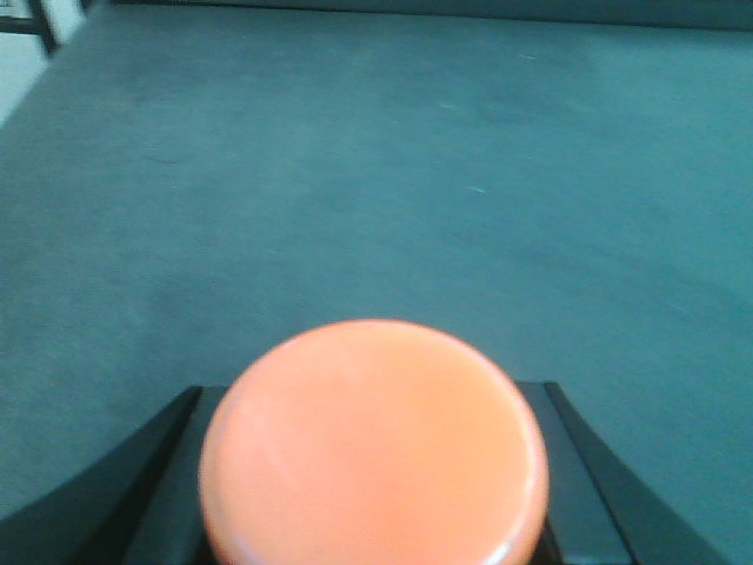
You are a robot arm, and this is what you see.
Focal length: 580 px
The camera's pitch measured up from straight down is 39°.
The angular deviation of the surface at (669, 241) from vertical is 90°.
